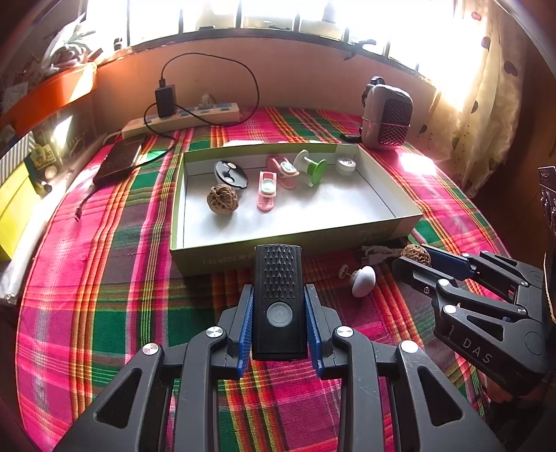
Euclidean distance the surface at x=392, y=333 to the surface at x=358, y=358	4.4 inches
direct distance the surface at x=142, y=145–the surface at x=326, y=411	18.0 inches
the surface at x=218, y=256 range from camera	5.9 inches
